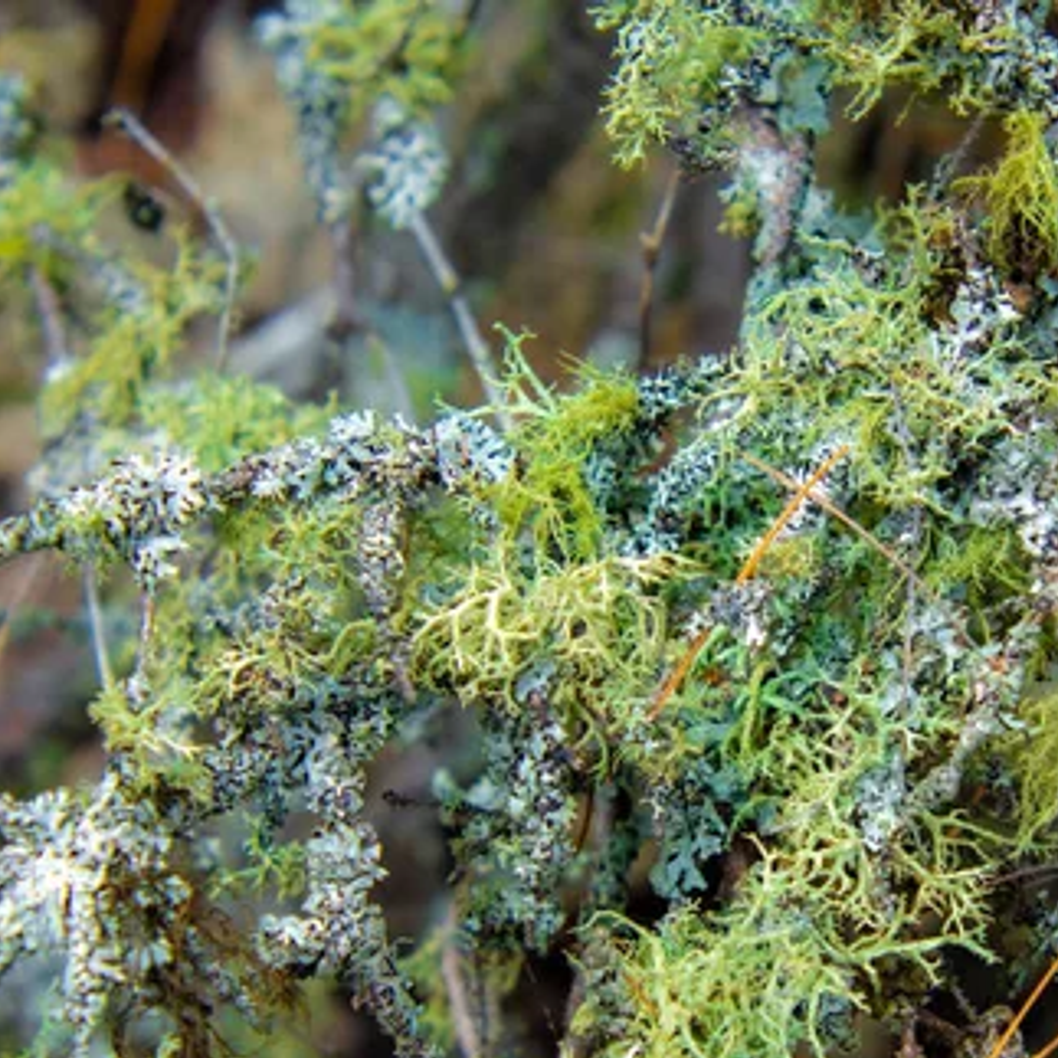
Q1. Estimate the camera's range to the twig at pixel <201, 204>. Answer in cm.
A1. 29.5 cm

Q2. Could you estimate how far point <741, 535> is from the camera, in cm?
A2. 22.0 cm

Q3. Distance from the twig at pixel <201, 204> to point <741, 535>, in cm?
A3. 12.7 cm

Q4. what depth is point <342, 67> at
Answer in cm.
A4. 29.1 cm

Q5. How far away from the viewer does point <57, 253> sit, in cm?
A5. 30.0 cm

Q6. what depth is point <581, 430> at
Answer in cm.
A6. 22.0 cm

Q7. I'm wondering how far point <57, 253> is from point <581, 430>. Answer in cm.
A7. 12.7 cm

